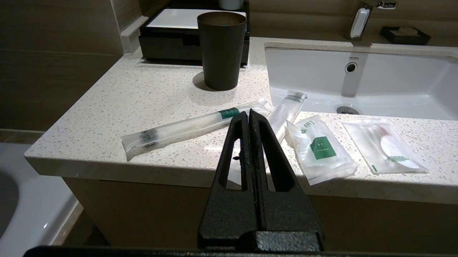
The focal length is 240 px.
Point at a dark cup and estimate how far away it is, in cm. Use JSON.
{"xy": [217, 67], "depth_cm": 37.6}
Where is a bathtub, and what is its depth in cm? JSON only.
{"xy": [38, 201], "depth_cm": 49.2}
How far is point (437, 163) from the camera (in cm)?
29.4
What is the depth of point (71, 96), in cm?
61.0
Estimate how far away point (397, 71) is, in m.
0.615
